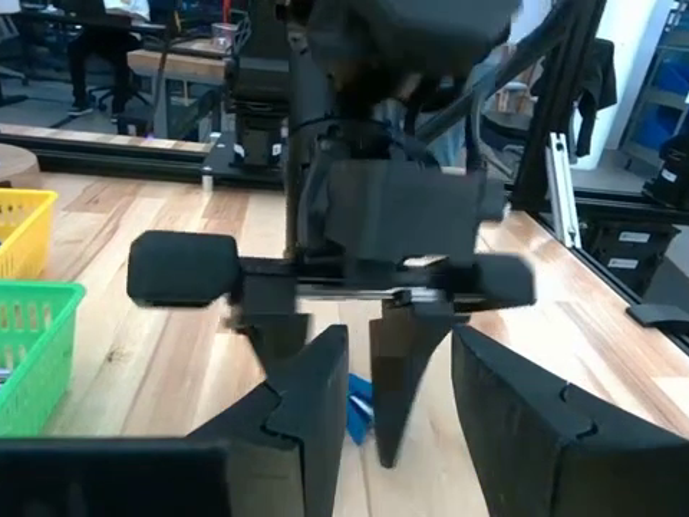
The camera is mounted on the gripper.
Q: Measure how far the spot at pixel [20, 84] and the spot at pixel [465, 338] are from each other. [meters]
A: 4.940 meters.
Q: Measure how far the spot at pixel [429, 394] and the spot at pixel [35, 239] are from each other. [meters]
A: 0.288 meters.
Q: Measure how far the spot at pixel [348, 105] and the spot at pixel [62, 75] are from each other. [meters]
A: 4.595 meters.
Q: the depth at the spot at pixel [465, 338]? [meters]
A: 0.095 meters.
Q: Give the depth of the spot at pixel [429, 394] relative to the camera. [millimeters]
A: 287 millimeters.
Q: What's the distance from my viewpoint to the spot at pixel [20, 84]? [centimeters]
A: 394.6 centimeters.
